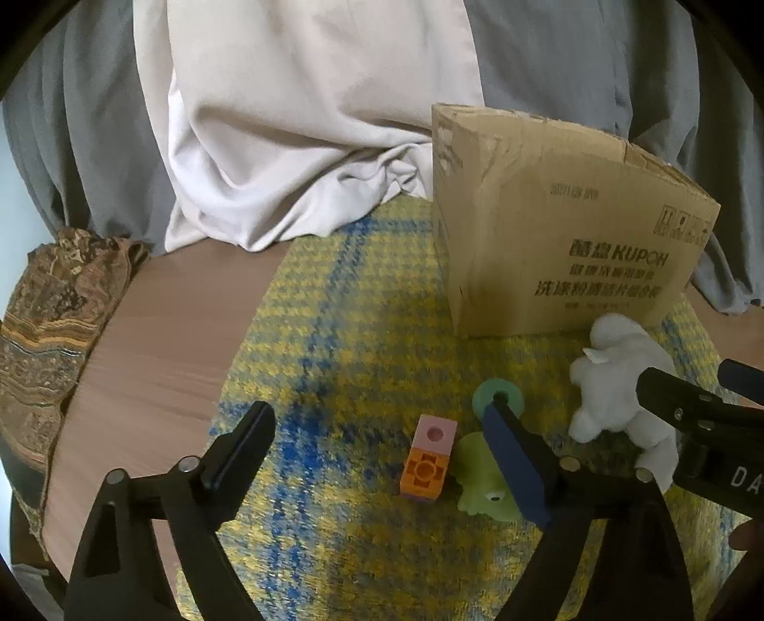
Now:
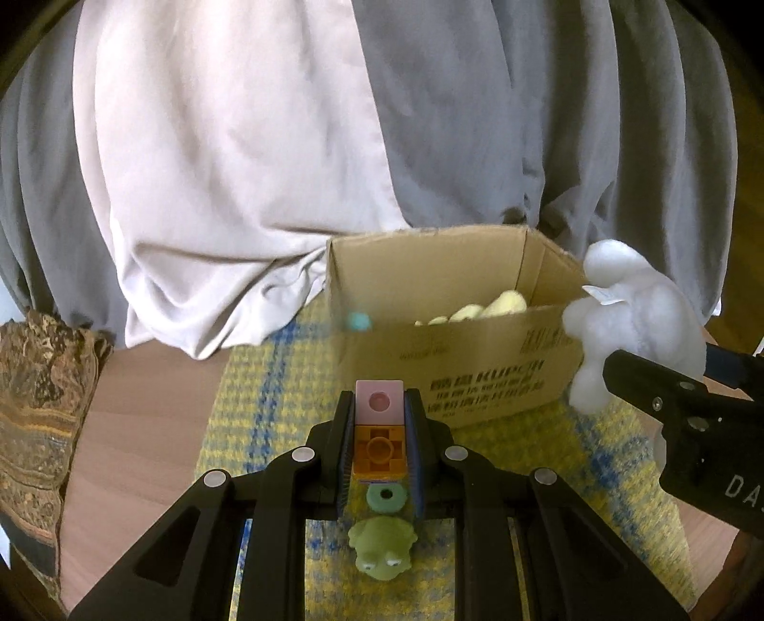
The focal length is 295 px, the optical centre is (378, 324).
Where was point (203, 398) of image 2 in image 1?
[252, 289]
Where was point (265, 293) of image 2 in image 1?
[341, 180]
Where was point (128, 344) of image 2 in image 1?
[168, 248]
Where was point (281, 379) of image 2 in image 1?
[355, 266]
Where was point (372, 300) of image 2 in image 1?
hidden
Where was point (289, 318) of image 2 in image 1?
[364, 213]
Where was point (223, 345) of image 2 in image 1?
[283, 237]
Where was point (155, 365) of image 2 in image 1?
[197, 263]
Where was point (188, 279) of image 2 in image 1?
[252, 158]
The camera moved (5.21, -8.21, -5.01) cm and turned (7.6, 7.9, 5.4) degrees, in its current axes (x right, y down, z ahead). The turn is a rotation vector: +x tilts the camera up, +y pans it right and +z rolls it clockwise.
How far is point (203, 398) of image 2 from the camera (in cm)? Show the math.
Same point in image 1: (252, 289)
Lens distortion: too large to triangulate
Depth by eye ≈ 32.8 cm
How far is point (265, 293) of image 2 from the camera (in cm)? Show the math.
Same point in image 1: (341, 180)
Lens distortion: too large to triangulate
Depth by eye ≈ 40.1 cm
